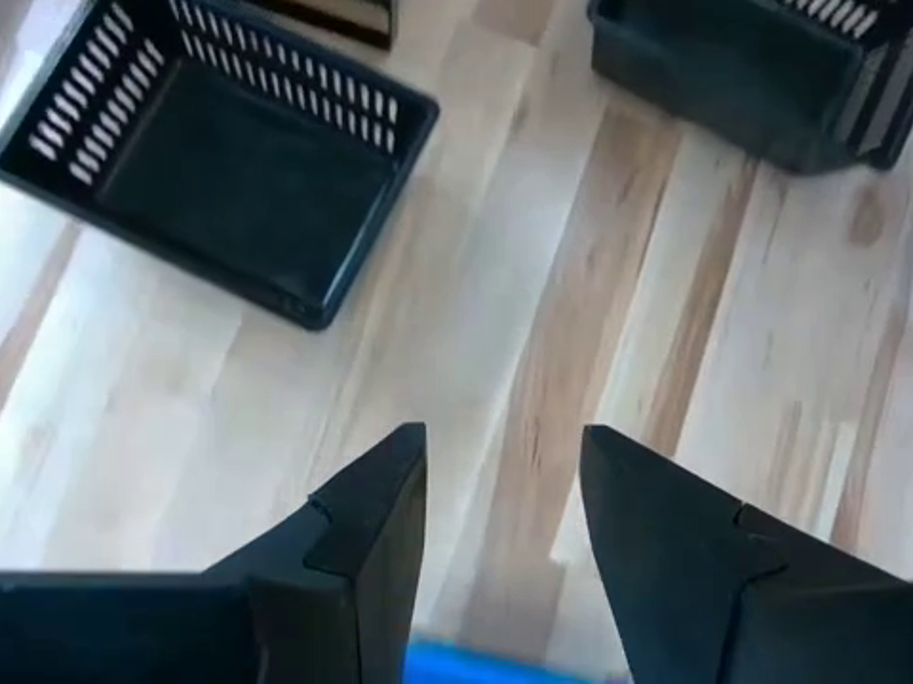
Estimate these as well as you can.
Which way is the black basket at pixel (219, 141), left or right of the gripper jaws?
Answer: Left.
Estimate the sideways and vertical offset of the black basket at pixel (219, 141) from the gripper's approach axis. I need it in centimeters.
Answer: Move the gripper 13.3 cm left and 4.8 cm up.
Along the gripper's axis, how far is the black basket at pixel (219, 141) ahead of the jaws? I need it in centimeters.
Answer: 23.2 cm more.
